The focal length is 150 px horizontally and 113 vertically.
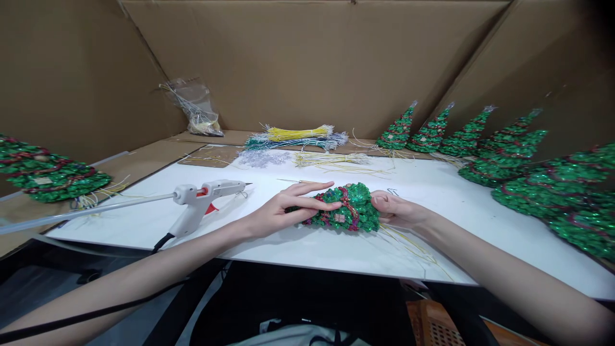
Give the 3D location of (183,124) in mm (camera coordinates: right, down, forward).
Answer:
(-500, -268, 615)

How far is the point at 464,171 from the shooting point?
1.355ft

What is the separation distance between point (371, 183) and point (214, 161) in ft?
1.427

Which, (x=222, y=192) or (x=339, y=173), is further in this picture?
(x=339, y=173)

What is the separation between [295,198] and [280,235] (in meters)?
0.104

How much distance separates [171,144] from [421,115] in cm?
88.2

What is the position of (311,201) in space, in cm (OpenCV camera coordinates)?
(0.7, 4.9, 20.6)

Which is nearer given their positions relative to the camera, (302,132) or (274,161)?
(274,161)

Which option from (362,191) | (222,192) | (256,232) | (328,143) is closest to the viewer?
(256,232)

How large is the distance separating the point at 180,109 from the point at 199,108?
8.9 centimetres

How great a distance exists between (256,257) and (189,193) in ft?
0.508

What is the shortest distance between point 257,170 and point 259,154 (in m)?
0.101

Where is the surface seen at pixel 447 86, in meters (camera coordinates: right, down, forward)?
(0.438, -0.362, 0.466)

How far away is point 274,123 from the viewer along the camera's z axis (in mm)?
624

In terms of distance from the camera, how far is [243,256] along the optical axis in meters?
0.220

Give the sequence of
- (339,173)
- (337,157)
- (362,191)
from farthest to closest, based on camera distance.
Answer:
(337,157)
(339,173)
(362,191)

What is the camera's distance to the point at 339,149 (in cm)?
53.2

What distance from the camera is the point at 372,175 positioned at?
0.405m

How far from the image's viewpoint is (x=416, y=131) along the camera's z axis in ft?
1.854

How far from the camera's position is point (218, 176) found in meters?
0.380

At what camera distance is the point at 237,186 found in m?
0.282

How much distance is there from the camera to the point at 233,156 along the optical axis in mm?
461
